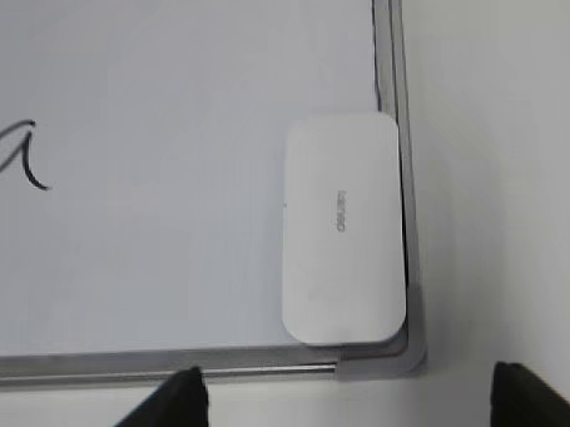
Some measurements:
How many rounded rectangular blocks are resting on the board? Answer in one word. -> One
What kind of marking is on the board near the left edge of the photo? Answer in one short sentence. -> There is a dark, curved handwritten stroke.
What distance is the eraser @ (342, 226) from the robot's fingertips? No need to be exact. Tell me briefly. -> approx 21 cm
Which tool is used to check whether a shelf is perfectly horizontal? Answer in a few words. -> A spirit level
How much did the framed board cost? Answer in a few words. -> The photo can't tell.
